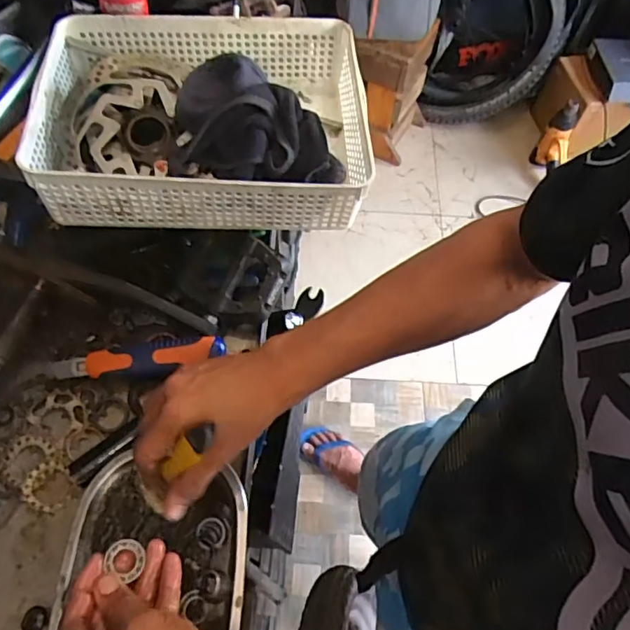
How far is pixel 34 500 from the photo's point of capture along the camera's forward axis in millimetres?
504

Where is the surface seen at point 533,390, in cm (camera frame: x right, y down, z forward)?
(14.4, 4.9, 35.7)

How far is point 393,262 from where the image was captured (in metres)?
1.671

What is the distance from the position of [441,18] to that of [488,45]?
1.074ft

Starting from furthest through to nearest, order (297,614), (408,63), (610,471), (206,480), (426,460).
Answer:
(408,63)
(297,614)
(426,460)
(206,480)
(610,471)

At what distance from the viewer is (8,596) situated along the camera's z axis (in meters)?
0.467

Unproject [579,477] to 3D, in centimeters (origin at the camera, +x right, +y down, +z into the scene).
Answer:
(12.5, 7.7, 25.8)

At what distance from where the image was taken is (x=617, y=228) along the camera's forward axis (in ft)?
0.825

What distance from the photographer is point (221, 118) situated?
1.653ft

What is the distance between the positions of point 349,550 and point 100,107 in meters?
1.084

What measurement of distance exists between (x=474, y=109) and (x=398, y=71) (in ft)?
1.437

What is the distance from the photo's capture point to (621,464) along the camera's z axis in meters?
0.221

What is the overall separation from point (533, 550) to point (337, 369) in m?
0.192

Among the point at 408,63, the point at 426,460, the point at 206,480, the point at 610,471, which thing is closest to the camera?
the point at 610,471

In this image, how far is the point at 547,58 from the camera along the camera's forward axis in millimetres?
1711

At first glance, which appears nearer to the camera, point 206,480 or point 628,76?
point 206,480

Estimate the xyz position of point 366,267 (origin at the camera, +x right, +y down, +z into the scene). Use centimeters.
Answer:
(16.2, -15.0, 168.2)

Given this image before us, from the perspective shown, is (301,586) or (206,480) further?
(301,586)

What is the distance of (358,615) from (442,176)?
1.383 m

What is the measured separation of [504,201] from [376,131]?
48.8 centimetres

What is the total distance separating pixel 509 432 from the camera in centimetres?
37.1

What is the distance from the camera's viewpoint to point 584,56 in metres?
1.698

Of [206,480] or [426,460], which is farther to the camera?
[426,460]
